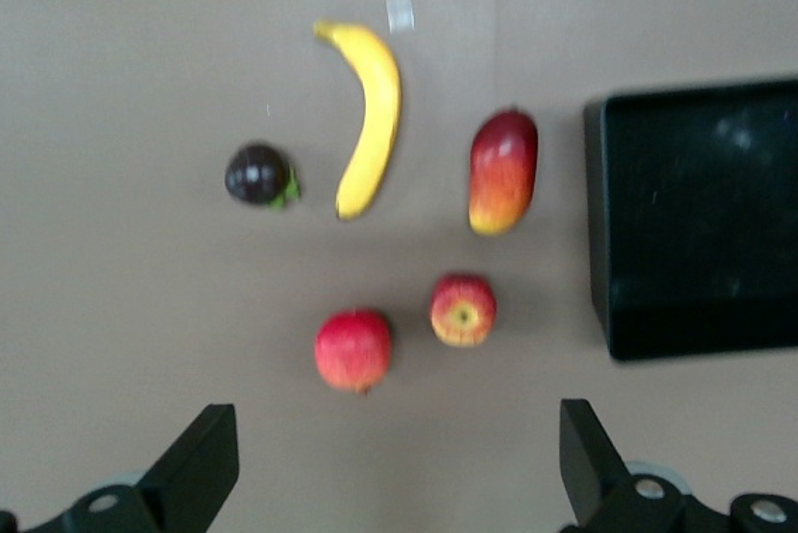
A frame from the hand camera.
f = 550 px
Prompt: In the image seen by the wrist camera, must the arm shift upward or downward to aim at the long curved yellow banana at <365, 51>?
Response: up

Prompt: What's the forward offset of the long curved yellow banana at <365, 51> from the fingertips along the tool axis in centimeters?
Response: ~36.2 centimetres

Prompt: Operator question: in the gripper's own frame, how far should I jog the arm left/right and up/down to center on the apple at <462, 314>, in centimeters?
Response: right 3.4 centimetres, down 7.1 centimetres

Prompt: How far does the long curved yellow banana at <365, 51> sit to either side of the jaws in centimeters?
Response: left 5.7 centimetres

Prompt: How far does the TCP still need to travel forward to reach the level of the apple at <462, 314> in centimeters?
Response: ~35.1 centimetres

